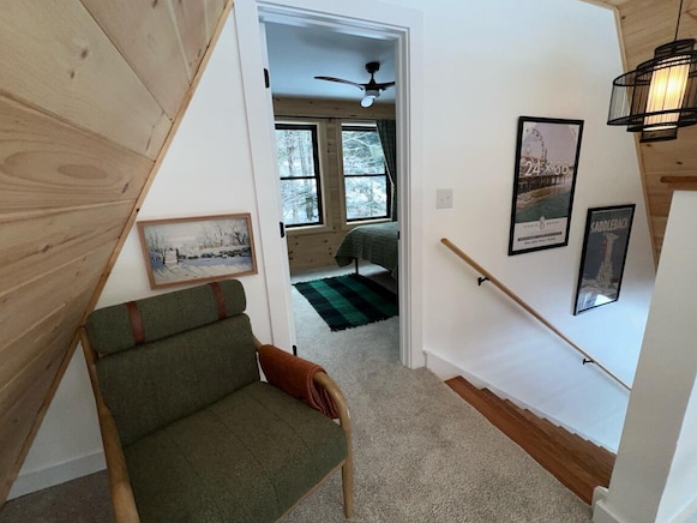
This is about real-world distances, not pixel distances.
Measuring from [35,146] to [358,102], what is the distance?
15.1 feet

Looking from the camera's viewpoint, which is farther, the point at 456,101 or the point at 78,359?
the point at 456,101

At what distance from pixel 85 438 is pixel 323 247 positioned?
350cm

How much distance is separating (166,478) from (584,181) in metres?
2.92

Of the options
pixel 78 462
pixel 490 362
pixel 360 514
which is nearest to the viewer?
pixel 360 514

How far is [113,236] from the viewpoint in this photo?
1.26 meters

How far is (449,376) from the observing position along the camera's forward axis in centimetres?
214

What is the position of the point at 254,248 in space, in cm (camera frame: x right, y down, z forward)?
(-46, -6, 157)

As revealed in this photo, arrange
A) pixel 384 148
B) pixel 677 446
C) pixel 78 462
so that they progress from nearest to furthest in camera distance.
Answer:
1. pixel 677 446
2. pixel 78 462
3. pixel 384 148

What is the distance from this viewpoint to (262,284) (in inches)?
64.6

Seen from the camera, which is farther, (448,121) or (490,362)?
(490,362)

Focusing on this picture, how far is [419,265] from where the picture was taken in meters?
1.92

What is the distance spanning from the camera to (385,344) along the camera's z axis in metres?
2.48

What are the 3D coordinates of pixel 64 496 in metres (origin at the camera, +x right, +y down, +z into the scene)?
(-1.26, 1.04, 1.46)

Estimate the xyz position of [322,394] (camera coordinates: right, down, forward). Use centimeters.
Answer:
(-10, 50, 121)

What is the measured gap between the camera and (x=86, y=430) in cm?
151

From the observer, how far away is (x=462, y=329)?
7.19ft

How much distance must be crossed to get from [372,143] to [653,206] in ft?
11.5

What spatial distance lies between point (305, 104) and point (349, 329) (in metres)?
3.11

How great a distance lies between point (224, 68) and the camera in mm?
1356

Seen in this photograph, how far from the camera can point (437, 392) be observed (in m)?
1.89

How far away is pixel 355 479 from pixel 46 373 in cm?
133

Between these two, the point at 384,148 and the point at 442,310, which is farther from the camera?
the point at 384,148
